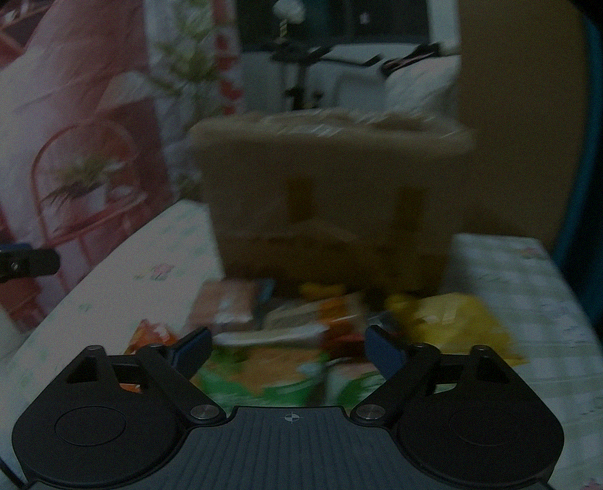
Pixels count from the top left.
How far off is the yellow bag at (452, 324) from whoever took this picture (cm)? approx. 22.6 centimetres
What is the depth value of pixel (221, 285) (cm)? approx. 36.1 centimetres
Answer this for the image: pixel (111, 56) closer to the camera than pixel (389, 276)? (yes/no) no
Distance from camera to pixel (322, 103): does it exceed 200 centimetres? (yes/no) no
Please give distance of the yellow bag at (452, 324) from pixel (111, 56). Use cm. approx. 112.6 centimetres
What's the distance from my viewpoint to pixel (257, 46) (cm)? approx. 127.2 centimetres
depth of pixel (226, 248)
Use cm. approx. 36.5 centimetres
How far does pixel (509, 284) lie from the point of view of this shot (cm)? approx. 36.7 centimetres
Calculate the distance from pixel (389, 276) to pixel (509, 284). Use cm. approx. 25.4 centimetres
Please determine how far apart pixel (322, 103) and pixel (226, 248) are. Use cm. approx. 139.7 centimetres
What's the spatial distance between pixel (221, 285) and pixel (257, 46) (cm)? approx. 158.3 centimetres
